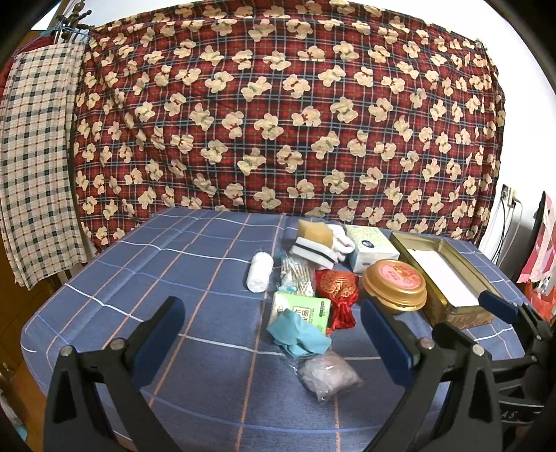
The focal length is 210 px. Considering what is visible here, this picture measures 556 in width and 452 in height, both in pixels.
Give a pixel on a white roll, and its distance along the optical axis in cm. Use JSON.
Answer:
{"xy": [260, 271], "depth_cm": 32.0}

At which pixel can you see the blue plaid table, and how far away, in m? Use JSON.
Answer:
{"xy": [139, 278], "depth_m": 0.303}

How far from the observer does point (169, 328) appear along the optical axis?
0.276 feet

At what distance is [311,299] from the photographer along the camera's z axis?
0.790ft

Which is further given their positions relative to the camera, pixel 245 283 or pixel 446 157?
pixel 446 157

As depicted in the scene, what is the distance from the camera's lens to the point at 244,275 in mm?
351

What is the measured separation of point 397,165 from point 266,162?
39.0cm

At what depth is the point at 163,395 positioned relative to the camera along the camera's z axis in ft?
0.48

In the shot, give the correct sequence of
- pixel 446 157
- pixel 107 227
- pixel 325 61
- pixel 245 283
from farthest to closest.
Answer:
pixel 107 227, pixel 446 157, pixel 325 61, pixel 245 283

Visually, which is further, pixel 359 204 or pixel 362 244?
pixel 359 204

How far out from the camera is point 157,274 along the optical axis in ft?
1.05

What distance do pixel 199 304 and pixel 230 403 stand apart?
5.97 inches

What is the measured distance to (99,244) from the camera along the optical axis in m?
0.67

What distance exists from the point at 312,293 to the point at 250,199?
0.39m

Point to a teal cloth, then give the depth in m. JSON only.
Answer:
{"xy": [299, 336], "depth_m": 0.198}

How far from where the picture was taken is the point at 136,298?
0.860 feet

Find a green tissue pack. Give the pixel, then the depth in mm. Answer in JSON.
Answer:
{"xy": [306, 309], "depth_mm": 234}

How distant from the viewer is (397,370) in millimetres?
62

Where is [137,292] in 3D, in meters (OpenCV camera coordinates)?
(-0.206, 0.085, 0.273)

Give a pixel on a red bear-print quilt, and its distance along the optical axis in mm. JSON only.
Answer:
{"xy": [278, 115], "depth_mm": 488}

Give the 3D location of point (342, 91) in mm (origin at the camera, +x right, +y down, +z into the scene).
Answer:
(187, -386, 443)

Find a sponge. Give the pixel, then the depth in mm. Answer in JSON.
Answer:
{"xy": [315, 231], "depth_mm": 365}

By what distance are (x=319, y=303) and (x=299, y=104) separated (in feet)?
1.58
